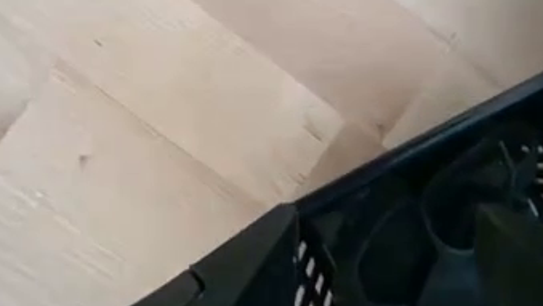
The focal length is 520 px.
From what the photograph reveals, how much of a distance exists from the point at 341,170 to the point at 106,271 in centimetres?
9.8

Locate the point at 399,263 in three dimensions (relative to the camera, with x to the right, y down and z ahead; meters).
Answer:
(0.045, 0.039, 0.180)

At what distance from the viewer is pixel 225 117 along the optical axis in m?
0.201

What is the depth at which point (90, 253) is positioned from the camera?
0.210 m

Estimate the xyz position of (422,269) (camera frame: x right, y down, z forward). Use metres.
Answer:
(0.054, 0.042, 0.180)

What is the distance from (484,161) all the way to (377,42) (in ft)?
0.198

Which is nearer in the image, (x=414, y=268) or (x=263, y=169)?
(x=414, y=268)

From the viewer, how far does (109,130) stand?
20.5 cm

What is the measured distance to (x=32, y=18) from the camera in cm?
20.3

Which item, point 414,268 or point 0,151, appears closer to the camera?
point 414,268

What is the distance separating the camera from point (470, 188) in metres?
0.175

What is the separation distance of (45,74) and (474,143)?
0.520ft

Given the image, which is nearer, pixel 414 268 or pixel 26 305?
pixel 414 268

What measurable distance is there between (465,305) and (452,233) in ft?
0.097

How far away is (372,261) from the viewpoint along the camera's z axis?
179 millimetres

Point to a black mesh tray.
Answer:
(538, 125)

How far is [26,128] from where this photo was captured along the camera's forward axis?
0.680ft

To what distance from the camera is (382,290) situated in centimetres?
18.2
